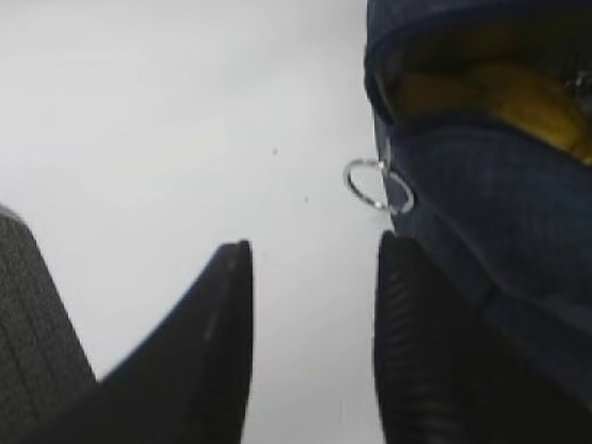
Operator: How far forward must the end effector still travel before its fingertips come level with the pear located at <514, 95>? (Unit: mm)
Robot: 178
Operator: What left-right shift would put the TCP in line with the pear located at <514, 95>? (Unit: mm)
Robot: right: 88
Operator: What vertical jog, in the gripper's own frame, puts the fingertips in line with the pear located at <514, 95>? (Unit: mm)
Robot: down: 32
